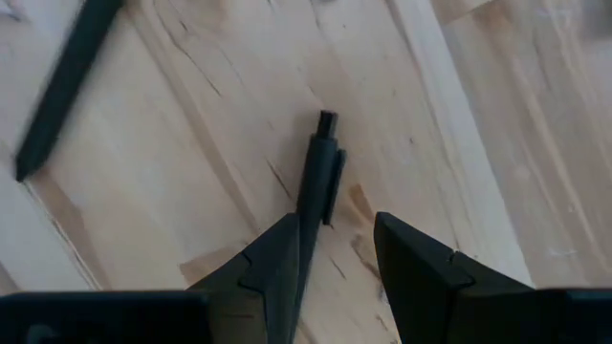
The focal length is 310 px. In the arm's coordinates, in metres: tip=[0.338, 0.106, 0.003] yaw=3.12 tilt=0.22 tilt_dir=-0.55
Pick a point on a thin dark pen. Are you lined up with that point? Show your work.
Thin dark pen: at (318, 177)
Where the gripper would land: (345, 213)
Gap right in the picture ~ -0.008 m
Gap up in the picture ~ 0.016 m
Picture right, in the arm's axes = (cos(yaw), sin(yaw)) = (cos(3.12), sin(3.12)) = (-1.000, 0.022)
Picture up, in the arm's axes = (-sin(yaw), cos(yaw)) = (-0.022, -1.000)
Move = gap right * picture right + gap up * picture up = -0.008 * (-1.000, 0.022) + 0.016 * (-0.022, -1.000) = (0.008, -0.016) m
Target = tip + move = (0.338, 0.106) + (0.008, -0.016) = (0.346, 0.090) m
Length of the move = sqrt(0.008**2 + (-0.016)**2) = 0.018 m
Lined up (within 0.02 m)? 0.018 < 0.02, so yes
